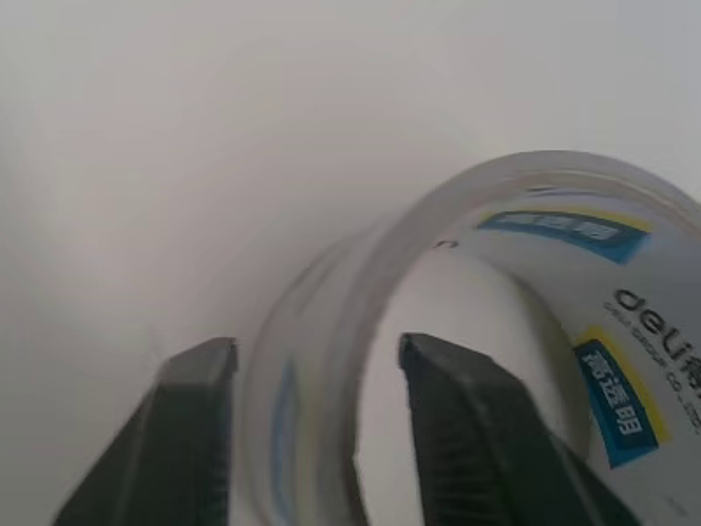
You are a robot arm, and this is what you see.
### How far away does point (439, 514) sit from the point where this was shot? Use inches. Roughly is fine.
Close to 3 inches.

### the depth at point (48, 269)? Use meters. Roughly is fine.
Roughly 0.12 meters.

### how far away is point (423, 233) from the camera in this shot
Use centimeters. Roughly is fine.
Estimated at 9 centimeters.

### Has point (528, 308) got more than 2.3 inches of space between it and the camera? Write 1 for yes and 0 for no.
1

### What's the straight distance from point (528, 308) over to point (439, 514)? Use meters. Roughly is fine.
It's about 0.07 meters.

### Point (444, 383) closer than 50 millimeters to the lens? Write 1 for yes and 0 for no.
0

